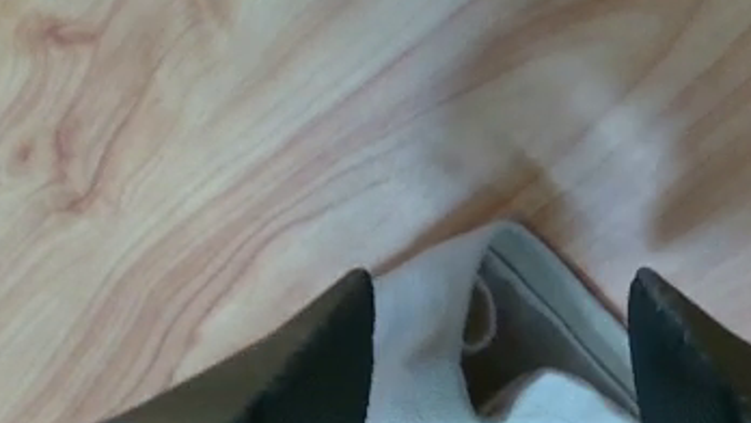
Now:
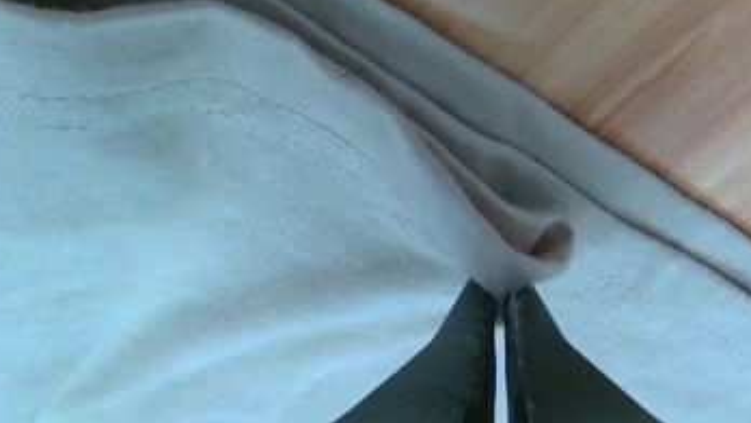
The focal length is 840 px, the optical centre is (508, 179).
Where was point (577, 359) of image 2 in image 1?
on the gripper
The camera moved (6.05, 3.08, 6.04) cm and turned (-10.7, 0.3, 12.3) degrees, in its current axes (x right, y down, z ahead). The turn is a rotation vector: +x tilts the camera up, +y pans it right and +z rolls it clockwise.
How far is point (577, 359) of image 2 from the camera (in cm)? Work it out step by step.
Match in image 1: it moves with the camera, so can't triangulate
Estimated depth: about 10.4 cm
